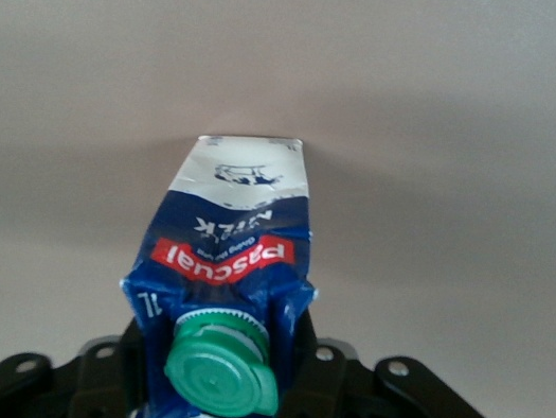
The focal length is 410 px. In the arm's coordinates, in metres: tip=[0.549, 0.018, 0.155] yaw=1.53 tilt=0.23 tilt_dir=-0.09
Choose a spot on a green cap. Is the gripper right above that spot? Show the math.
Green cap: at (220, 367)
Spot straight below the gripper: (228, 319)
Error right in the image ≈ 0.001 m
Error up in the image ≈ 0.018 m (as if seen from straight overhead; perspective puts the point's pixel below the landing spot)
Image right, in the arm's axes = (cos(yaw), sin(yaw)) = (cos(1.53), sin(1.53)) = (0.041, 0.999)
Image up, in the arm's axes = (-sin(yaw), cos(yaw)) = (-0.999, 0.041)
Move = error right × image right + error up × image up = 0.001 × (0.041, 0.999) + 0.018 × (-0.999, 0.041) = (-0.018, 0.002) m
Goal = tip + move = (0.549, 0.018) + (-0.018, 0.002) = (0.531, 0.020) m
Distance to move = √((-0.018)² + 0.002²) = 0.018 m
Lined up (within 0.02 m)? 0.018 < 0.02, so yes
